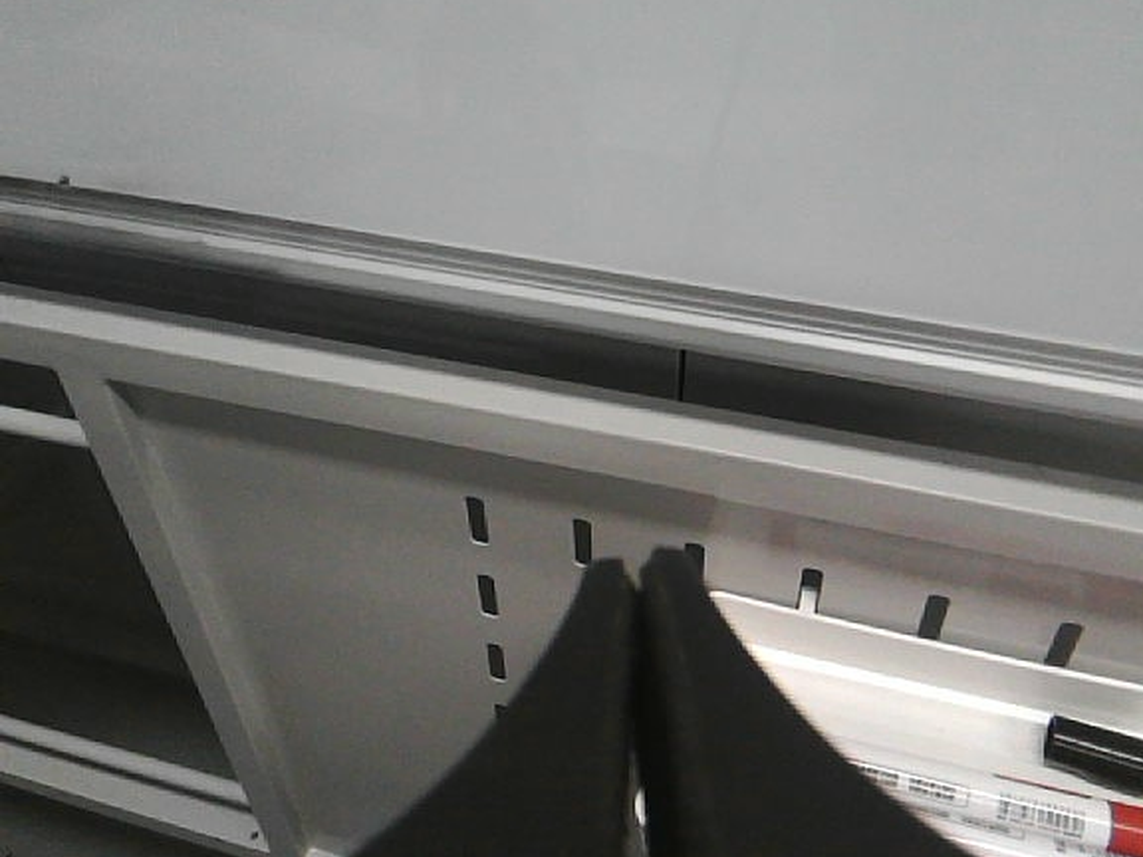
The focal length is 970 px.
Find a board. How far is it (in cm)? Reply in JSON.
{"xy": [695, 88], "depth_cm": 23.2}
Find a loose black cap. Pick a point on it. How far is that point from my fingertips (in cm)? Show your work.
Where the fingertips would meet: at (648, 627), depth: about 11.7 cm
Loose black cap: at (1102, 752), depth: about 31.3 cm
Forward = object depth - fingertip depth = 31.3 - 11.7 = 19.6 cm
Right of the fingertips: about 14.6 cm
Down from the fingertips: about 9.2 cm
Total distance = sqrt(forward^2 + right^2 + down^2) = sqrt(19.6^2 + 14.6^2 + 9.2^2) = 26.1 cm
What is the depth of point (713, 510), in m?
0.32
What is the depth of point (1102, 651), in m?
0.32
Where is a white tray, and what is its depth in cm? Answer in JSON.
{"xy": [953, 705], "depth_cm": 33.2}
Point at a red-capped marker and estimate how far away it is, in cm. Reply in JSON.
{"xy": [1032, 812], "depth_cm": 29.9}
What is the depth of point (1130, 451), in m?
0.26
